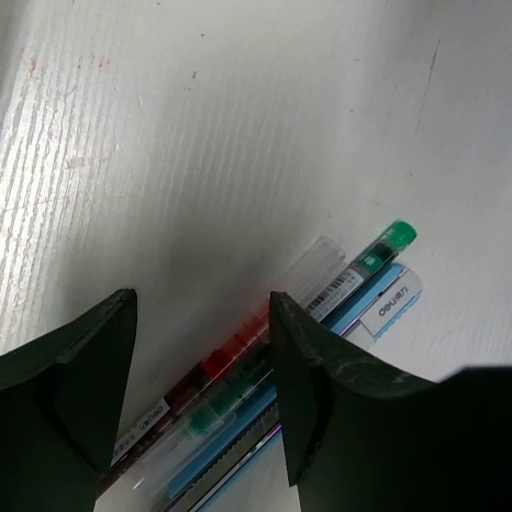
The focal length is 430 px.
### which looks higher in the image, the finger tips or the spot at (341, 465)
the finger tips

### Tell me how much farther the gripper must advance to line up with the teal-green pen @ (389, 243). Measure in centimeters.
2.8 centimeters

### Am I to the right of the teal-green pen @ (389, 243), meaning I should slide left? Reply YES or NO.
NO

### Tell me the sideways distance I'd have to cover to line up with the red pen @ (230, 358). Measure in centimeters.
1.1 centimeters to the right

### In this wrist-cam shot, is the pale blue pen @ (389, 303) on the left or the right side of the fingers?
right

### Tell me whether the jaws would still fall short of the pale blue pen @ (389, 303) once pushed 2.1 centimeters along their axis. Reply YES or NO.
NO

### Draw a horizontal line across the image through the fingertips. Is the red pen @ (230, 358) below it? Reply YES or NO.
YES

